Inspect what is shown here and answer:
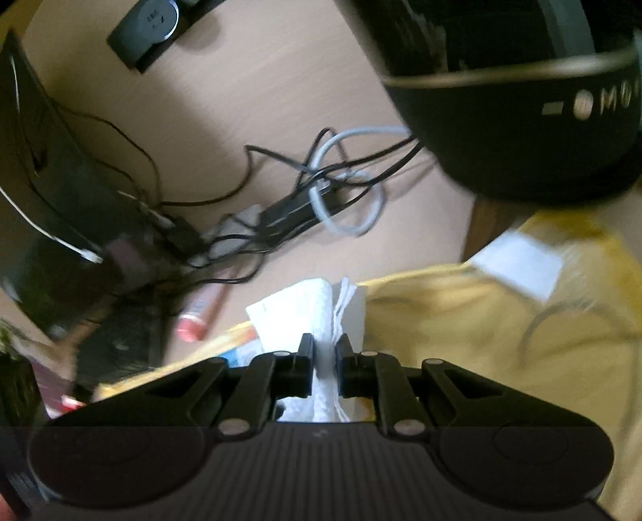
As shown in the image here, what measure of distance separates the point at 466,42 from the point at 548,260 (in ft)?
0.484

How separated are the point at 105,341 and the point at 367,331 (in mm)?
490

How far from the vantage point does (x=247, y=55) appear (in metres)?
0.286

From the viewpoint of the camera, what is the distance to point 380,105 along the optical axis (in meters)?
0.327

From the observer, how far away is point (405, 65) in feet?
0.435

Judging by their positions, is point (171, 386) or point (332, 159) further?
point (332, 159)

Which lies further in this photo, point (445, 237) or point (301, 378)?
point (445, 237)

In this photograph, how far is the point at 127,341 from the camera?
1.273 ft

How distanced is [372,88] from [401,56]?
208 mm

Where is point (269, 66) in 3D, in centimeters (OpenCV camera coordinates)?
(-6.4, -24.7, 29.8)

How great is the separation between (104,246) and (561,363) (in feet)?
1.547

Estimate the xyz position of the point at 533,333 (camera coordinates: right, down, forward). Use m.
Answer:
(0.137, 0.041, 0.155)

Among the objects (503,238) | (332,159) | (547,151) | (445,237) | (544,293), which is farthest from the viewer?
(332,159)

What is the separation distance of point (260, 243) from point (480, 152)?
302 mm

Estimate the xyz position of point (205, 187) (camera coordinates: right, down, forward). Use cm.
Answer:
(-18.1, -12.8, 42.7)

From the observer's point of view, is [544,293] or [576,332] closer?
[576,332]

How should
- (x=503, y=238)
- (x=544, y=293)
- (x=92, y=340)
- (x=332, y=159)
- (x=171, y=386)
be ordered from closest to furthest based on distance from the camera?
(x=171, y=386), (x=544, y=293), (x=503, y=238), (x=332, y=159), (x=92, y=340)

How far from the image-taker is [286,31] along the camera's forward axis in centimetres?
26.4

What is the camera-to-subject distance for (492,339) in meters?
0.171

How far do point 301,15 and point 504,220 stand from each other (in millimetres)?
305

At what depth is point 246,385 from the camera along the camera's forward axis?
72 mm

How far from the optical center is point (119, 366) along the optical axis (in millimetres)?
381

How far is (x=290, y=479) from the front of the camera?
0.135 feet
